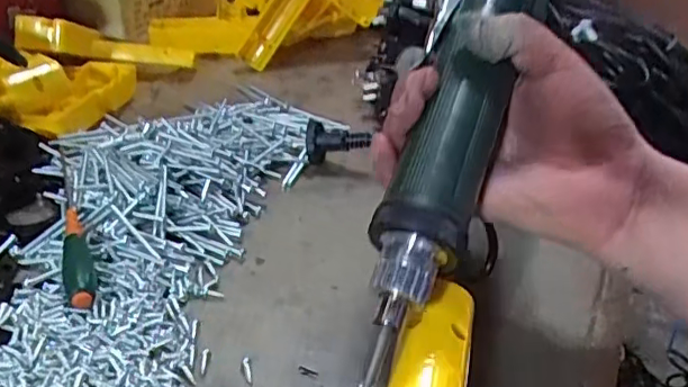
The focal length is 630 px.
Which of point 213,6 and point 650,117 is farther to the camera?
point 213,6

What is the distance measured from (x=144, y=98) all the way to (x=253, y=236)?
0.256 meters

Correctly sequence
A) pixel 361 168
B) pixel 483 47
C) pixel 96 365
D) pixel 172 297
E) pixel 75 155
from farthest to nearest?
pixel 361 168, pixel 75 155, pixel 172 297, pixel 96 365, pixel 483 47

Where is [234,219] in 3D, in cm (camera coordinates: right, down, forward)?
(-7.4, 1.8, 42.5)

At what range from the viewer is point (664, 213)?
0.929 feet

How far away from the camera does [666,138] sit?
0.550m

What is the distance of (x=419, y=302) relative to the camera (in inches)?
10.34

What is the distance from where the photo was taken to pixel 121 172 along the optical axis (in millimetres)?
425

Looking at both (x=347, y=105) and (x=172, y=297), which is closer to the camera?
(x=172, y=297)

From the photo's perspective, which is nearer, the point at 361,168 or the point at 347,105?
the point at 361,168

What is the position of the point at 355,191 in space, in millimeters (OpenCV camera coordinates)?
(9, -1, 478)

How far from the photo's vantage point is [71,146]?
1.508ft

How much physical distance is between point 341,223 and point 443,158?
0.579 ft

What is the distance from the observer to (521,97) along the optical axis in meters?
0.292

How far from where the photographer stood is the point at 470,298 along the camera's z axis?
0.303 metres

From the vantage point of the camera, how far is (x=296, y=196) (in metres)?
0.463

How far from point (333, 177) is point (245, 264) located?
0.117 metres

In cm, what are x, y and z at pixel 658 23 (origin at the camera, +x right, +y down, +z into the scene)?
(27.5, -15.0, 56.6)

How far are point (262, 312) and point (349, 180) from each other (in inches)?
5.95

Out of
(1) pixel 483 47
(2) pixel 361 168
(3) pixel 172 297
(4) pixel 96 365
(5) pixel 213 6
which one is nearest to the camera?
(1) pixel 483 47

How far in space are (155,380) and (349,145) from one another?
23.4 cm

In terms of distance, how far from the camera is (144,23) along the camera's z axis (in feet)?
2.257

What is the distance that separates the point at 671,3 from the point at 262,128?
1.231 feet
